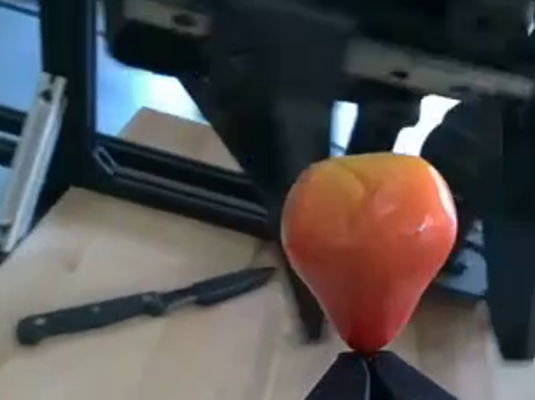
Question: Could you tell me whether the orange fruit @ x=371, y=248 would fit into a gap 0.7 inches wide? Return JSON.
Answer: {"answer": false}

